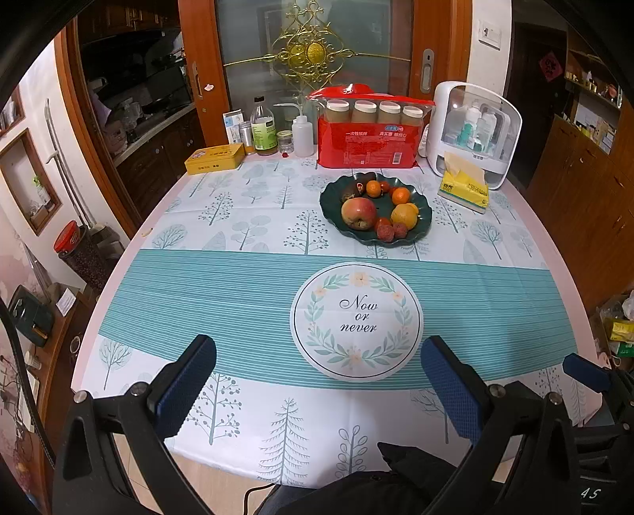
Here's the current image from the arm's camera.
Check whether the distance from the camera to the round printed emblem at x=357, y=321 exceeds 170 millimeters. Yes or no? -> Yes.
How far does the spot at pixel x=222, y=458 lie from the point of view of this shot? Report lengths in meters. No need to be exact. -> The depth is 0.23 meters.
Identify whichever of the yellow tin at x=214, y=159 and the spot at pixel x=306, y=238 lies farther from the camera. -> I think the yellow tin at x=214, y=159.
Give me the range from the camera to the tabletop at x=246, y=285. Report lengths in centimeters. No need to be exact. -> Its depth is about 40 centimeters.
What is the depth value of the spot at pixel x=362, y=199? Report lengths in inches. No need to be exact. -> Somewhere near 17 inches.
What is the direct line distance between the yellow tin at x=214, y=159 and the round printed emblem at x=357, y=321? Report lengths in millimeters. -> Estimated: 620 millimeters.
